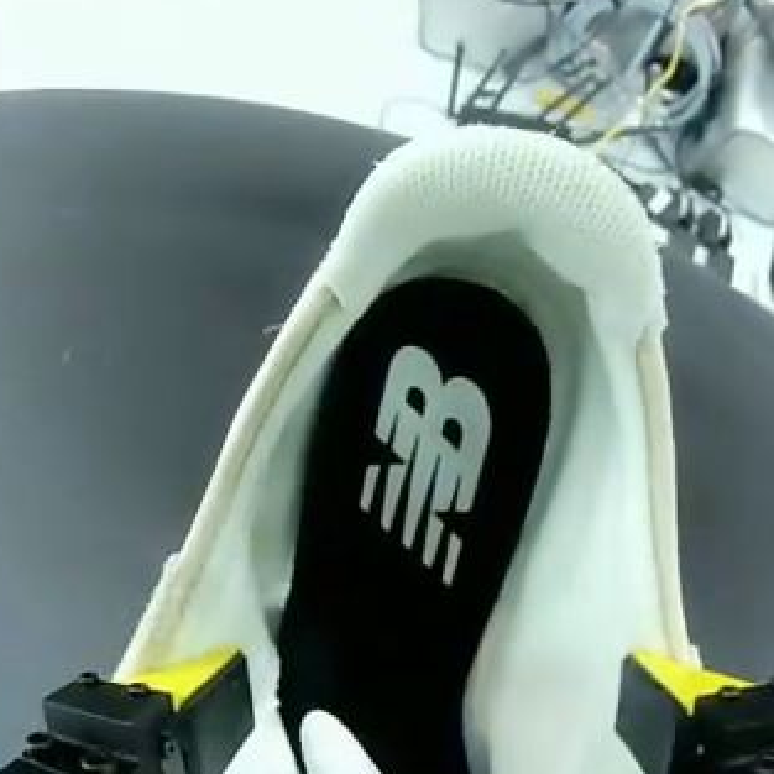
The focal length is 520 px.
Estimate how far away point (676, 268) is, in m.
0.17
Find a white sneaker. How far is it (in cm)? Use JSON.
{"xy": [429, 542], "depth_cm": 14.2}
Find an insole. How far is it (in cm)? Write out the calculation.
Position in the image: (429, 433)
Endpoints: (297, 534), (507, 571)
Span in the image = sqrt((507 - 297)**2 + (571 - 534)**2) = 213 px
Actual span ~ 5.9 cm
Depth = focal length * actual span / span in the image = 520 * 5.9 / 213 = 14.4 cm
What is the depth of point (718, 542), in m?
0.18
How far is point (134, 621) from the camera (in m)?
0.18
